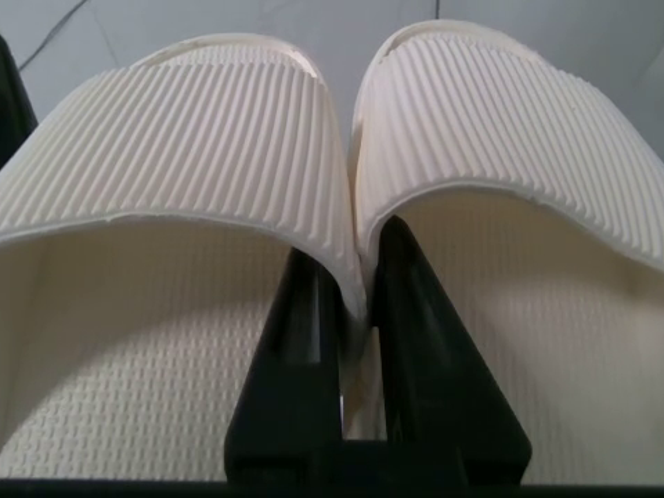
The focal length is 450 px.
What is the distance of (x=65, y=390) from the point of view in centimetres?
11.0

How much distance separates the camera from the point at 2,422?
111 mm

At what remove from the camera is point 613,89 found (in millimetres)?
354

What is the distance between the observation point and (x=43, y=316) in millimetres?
119

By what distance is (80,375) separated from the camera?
0.111 meters

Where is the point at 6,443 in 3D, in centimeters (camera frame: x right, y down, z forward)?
(-8.0, 4.8, 10.7)

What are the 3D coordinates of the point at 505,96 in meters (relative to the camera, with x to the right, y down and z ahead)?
(0.048, -0.042, 0.125)

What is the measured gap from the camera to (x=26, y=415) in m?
0.110

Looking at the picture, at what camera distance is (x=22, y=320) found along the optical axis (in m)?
0.118

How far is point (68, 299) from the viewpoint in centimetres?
11.7

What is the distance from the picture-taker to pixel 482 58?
143 millimetres

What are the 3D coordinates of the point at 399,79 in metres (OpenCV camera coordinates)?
(0.020, -0.051, 0.136)
